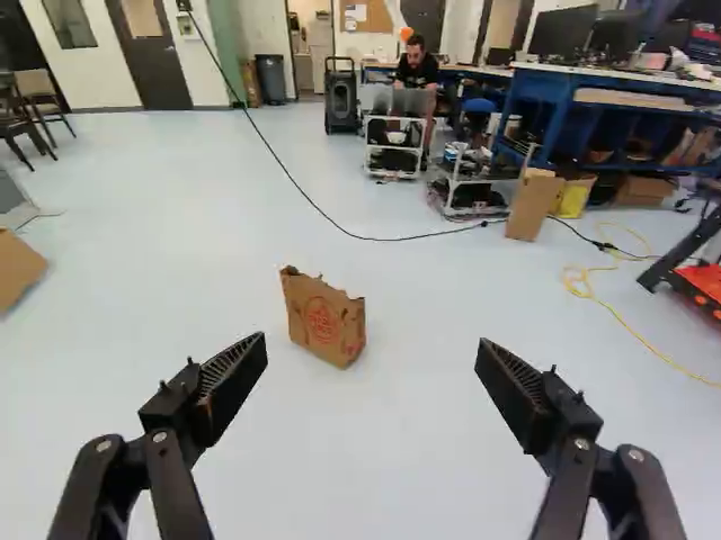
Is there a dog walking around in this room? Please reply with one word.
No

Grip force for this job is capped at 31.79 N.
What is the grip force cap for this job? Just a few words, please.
31.79 N

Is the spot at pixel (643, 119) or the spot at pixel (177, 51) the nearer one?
spot at pixel (643, 119)

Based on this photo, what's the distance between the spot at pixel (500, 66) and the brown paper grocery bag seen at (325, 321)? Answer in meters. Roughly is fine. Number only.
4.5

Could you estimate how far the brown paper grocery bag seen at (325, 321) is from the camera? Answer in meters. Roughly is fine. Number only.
1.1

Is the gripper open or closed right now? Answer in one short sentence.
The gripper is open.

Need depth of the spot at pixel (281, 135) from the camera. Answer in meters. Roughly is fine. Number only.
4.1

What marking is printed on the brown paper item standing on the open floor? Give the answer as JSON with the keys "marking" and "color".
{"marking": "round logo", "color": "red"}

